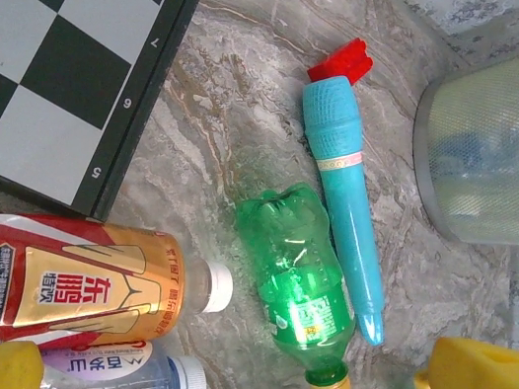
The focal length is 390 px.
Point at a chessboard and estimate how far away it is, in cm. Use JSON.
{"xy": [36, 74], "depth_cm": 17.1}
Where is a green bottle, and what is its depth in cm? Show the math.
Pixel: (283, 227)
Endpoints: (265, 308), (344, 283)
Apparent span = √((344 - 265)² + (308 - 283)²) = 83 px
Actual span ≈ 5.6 cm
Distance = focal length × actual span / apparent span = 390 × 5.6 / 83 = 26.3 cm
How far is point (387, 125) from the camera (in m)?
0.408
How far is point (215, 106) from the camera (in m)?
0.278
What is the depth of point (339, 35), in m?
0.367
